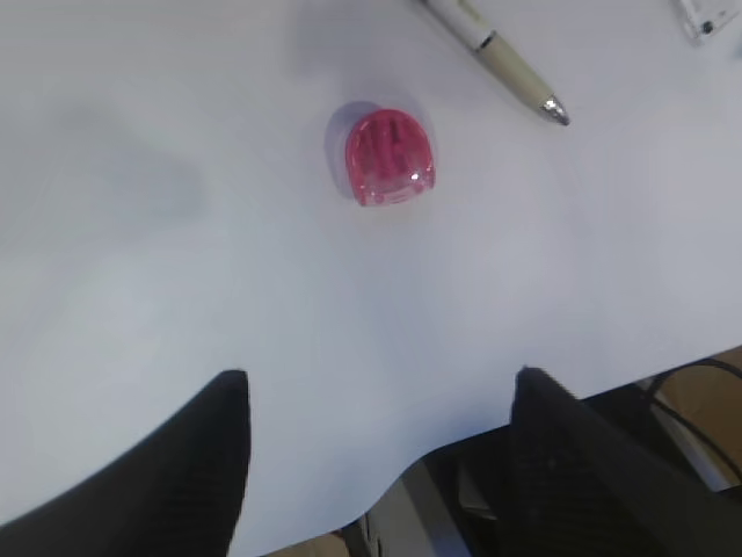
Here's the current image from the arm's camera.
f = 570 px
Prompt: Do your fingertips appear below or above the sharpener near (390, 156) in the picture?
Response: below

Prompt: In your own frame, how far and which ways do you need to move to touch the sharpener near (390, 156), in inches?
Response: 0.2 inches to the right, then 1.0 inches up, then 5.7 inches forward

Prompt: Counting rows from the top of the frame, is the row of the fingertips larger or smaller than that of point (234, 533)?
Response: smaller

